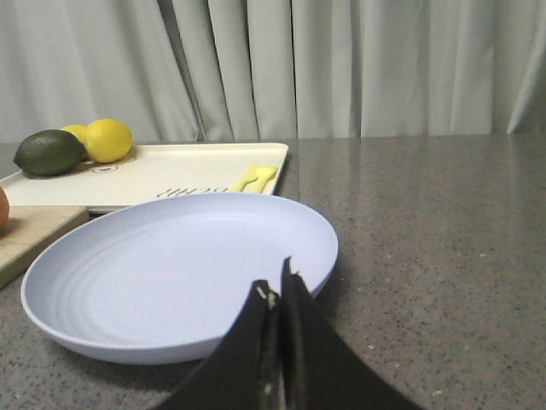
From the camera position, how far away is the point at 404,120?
2.388 ft

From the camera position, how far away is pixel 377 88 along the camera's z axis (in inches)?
28.01

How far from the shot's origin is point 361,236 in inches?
15.25

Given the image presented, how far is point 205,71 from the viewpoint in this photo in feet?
2.442

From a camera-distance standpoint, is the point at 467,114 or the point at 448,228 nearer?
the point at 448,228

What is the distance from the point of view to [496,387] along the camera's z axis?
0.219 m

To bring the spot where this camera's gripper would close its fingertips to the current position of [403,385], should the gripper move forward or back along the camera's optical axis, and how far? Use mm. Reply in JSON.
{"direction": "forward", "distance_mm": 107}

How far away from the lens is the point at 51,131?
0.603 meters

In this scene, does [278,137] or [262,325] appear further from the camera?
[278,137]

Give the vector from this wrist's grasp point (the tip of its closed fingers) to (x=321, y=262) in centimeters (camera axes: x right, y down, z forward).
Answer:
(3.3, 1.6, 18.5)

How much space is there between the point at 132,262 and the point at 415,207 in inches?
11.21

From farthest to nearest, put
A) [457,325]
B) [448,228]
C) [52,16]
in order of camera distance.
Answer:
[52,16], [448,228], [457,325]

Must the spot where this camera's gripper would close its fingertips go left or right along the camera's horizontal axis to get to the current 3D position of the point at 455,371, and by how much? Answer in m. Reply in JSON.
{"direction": "right", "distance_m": 0.097}

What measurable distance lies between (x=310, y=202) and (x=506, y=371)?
274 mm

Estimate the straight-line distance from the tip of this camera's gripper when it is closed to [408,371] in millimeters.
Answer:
152

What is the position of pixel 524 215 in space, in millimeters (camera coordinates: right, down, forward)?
(245, 20, 409)

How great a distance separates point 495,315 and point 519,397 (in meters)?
0.067

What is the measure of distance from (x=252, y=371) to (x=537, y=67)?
741 millimetres

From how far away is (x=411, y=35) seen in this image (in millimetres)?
675

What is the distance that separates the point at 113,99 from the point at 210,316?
0.626m

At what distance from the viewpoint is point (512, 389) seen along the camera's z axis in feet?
0.711

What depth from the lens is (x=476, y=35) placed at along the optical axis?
2.132 feet

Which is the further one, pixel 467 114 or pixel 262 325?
pixel 467 114

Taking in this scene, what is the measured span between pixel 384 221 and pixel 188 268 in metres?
0.194

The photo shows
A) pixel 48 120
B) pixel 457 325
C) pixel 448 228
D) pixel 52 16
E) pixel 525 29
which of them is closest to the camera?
pixel 457 325

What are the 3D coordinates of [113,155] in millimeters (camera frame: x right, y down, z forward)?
(-241, -60, 648)

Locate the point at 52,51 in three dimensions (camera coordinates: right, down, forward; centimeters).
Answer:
(-39.7, -26.1, 77.2)
